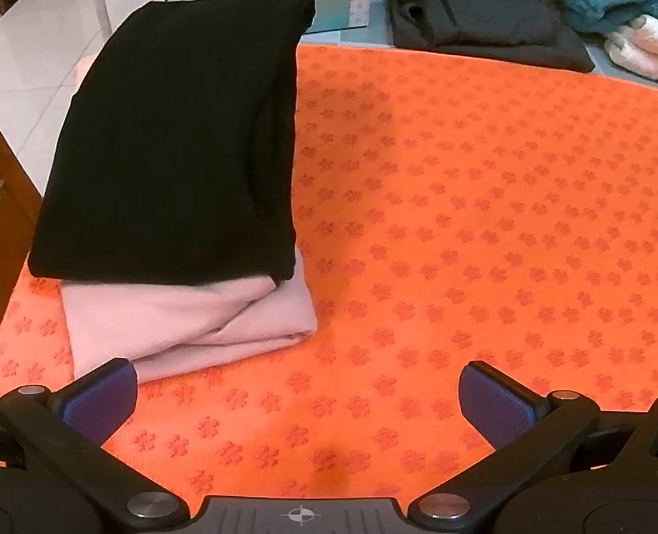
[request] Is a folded pink garment in the frame?
[reply] yes
